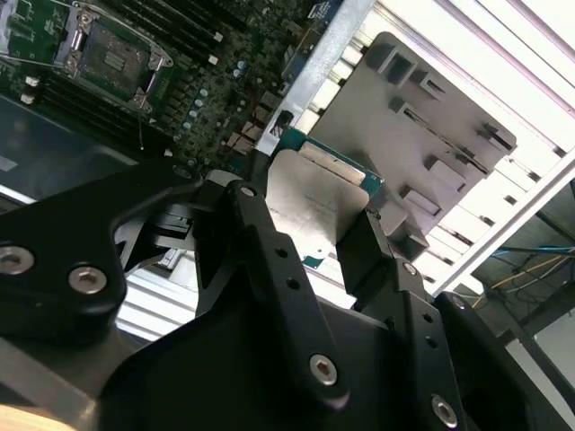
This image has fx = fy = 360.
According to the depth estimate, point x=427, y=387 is 0.07 metres from the camera.
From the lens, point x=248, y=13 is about 0.34 metres away.
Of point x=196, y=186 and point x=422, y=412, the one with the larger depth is point x=196, y=186.
